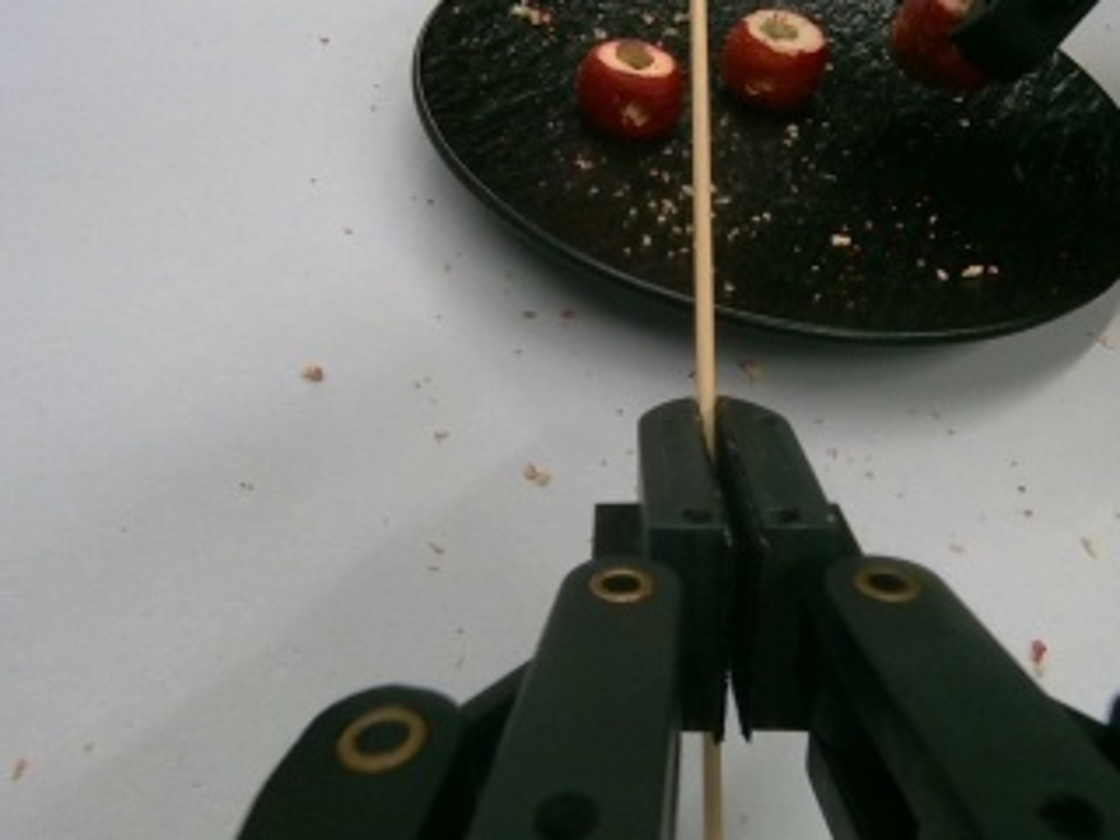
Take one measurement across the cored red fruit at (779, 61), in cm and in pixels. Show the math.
True size: about 3.0 cm
Opposite edges: (725, 43), (821, 75)
Size in the image = sqrt((821 - 725)^2 + (75 - 43)^2) = 101 px
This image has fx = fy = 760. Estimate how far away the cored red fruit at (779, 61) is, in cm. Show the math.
Distance = focal length * true size / size in the image = 760 * 3.0 / 101 = 22.6 cm
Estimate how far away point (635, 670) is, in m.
0.060
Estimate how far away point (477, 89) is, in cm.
20.5
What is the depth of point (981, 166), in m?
0.223
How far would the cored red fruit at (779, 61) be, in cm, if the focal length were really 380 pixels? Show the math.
Distance = focal length * true size / size in the image = 380 * 3.0 / 101 = 11.3 cm
